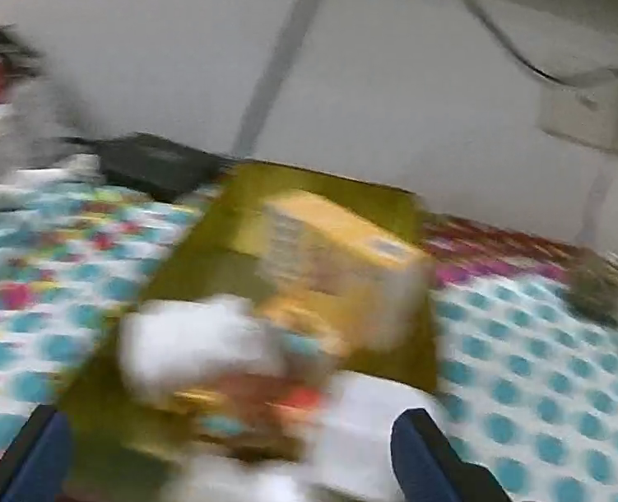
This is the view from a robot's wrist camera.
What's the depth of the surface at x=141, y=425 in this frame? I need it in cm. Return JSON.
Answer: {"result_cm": 22.1}
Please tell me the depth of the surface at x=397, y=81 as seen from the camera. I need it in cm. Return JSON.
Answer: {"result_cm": 48.8}
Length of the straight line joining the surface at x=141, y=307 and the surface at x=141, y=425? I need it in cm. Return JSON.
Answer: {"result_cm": 6.0}
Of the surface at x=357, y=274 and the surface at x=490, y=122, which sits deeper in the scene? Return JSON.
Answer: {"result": "surface at x=490, y=122"}
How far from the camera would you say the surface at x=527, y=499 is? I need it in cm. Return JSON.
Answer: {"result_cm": 22.6}
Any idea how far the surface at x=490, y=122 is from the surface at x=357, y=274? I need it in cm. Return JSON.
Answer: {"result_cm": 33.2}
